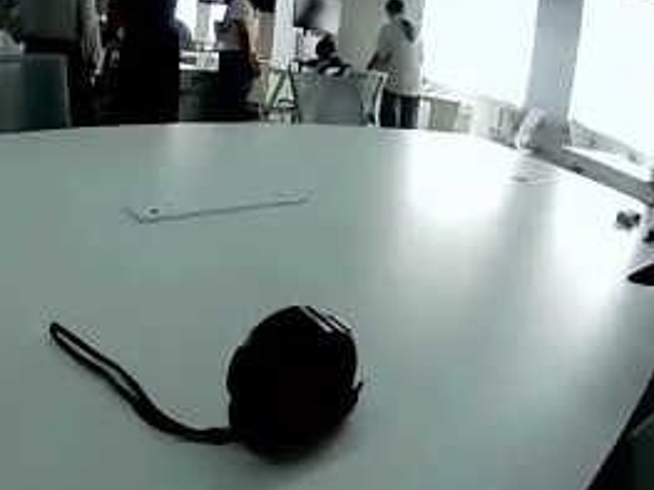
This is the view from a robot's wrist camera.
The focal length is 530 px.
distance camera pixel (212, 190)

847 mm

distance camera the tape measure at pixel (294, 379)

319 mm

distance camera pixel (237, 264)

594 mm

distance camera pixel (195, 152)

1071 mm

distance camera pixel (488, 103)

5938 mm

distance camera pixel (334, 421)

361 mm

